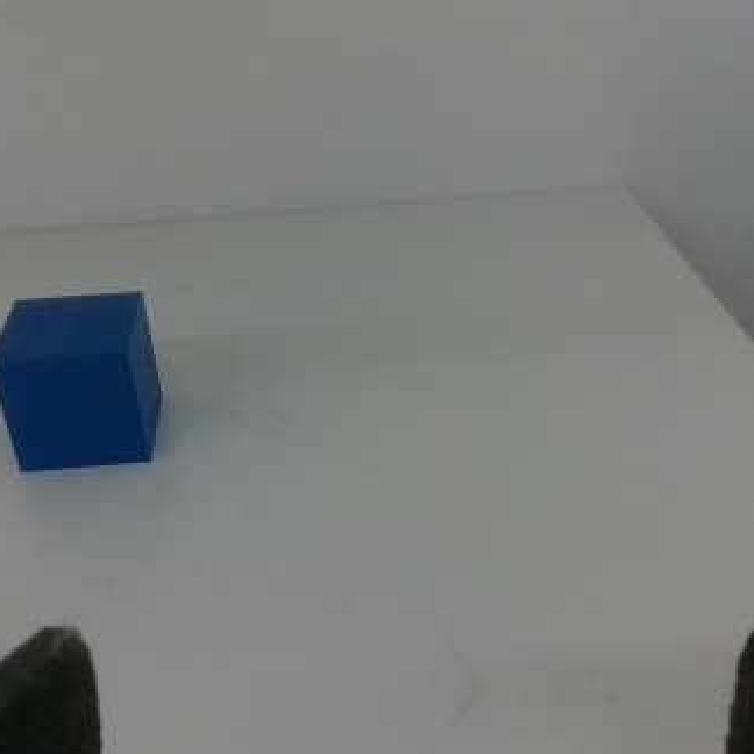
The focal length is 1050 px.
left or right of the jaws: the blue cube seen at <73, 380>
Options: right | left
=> left
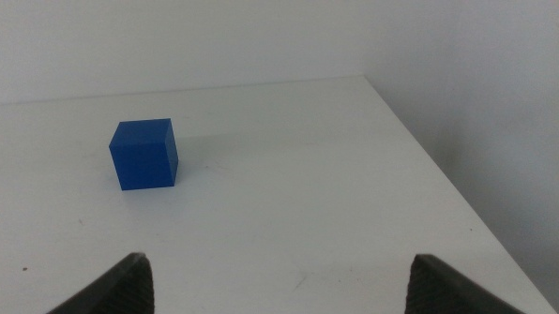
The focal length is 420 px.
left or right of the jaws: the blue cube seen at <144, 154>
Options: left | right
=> left
